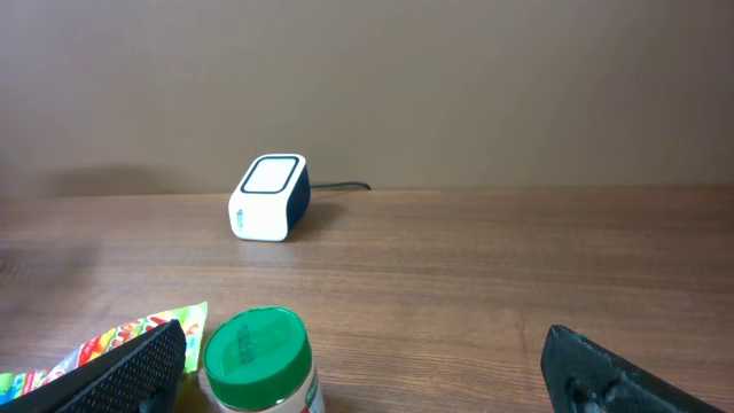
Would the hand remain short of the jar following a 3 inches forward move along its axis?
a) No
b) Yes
b
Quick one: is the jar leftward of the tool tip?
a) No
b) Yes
b
